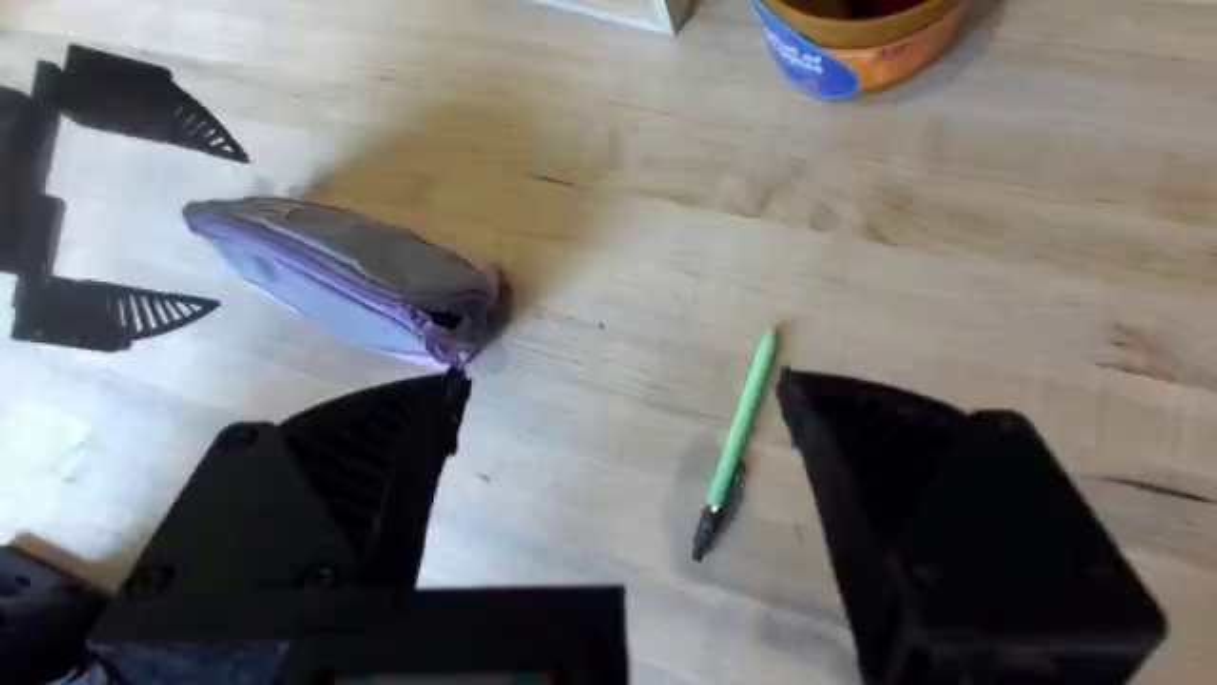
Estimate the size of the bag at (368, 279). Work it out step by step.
True size ≈ 21.2 cm
Edge pixels: (194, 202), (493, 335)
Size in pixels = √((493 − 194)² + (335 − 202)²) = 327 px
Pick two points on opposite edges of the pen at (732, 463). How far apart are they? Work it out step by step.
True size ≈ 14.7 cm
Edge pixels: (701, 560), (775, 330)
Size in pixels = √((775 − 701)² + (560 − 330)²) = 242 px
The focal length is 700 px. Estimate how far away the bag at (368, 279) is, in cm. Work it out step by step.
Depth = focal length × true size ÷ size in pixels = 700 × 21.2 ÷ 327 = 45.4 cm
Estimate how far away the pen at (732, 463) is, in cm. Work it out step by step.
Depth = focal length × true size ÷ size in pixels = 700 × 14.7 ÷ 242 = 42.5 cm
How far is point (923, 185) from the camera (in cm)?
43.5
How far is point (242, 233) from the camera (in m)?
0.44
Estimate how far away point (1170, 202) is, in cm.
39.9
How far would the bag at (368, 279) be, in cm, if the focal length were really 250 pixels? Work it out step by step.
Depth = focal length × true size ÷ size in pixels = 250 × 21.2 ÷ 327 = 16.2 cm
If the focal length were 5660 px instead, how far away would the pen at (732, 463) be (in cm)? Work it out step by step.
Depth = focal length × true size ÷ size in pixels = 5660 × 14.7 ÷ 242 = 343.8 cm
